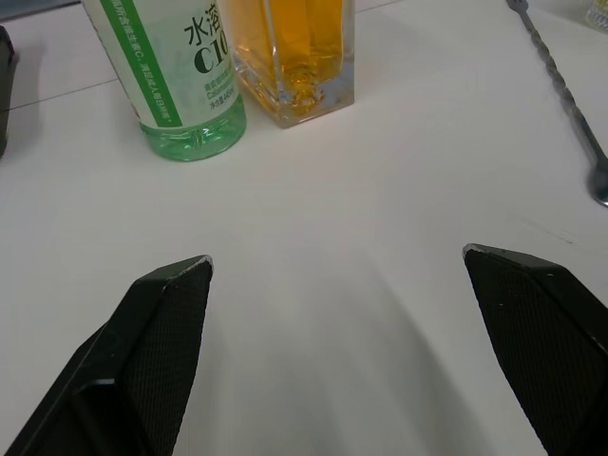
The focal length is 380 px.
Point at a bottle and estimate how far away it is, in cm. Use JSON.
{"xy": [165, 47], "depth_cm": 17.0}
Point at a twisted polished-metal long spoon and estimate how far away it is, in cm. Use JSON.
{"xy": [598, 180], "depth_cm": 17.2}
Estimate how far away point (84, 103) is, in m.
0.281
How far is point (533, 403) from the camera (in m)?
0.073
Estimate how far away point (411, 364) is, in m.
0.126
